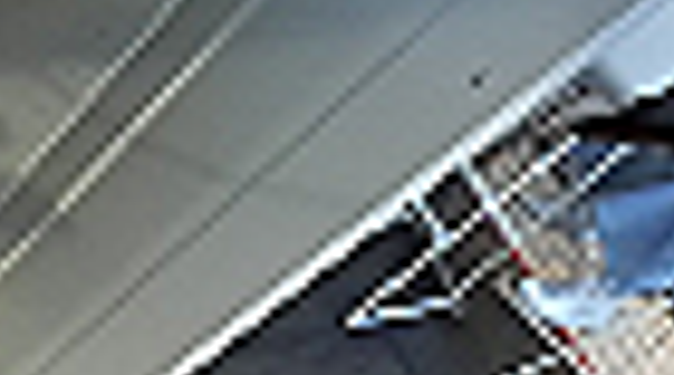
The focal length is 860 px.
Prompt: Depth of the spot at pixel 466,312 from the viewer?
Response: 258 cm.

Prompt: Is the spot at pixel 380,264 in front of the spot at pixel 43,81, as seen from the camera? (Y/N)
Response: N.

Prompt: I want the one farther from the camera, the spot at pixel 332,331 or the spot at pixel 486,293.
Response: My answer is the spot at pixel 486,293.

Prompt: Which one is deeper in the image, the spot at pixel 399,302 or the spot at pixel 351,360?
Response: The spot at pixel 399,302 is further away.

